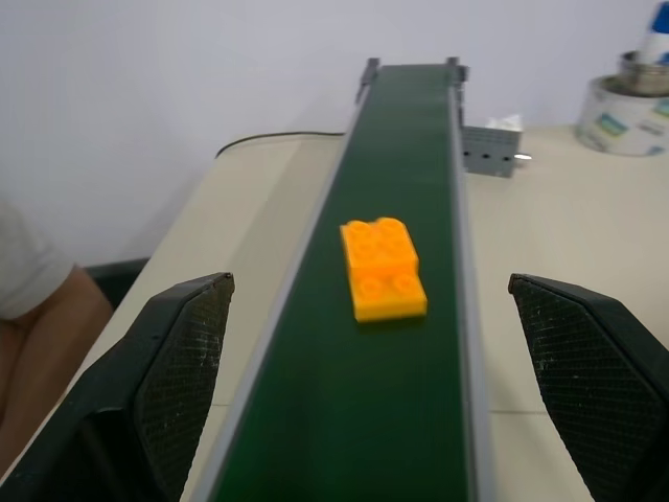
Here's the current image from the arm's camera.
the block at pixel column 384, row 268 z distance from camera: 7.3 inches
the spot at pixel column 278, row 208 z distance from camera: 16.4 inches
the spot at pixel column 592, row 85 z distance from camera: 17.6 inches
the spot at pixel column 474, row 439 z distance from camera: 5.3 inches
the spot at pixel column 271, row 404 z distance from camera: 6.0 inches
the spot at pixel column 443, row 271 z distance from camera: 7.8 inches
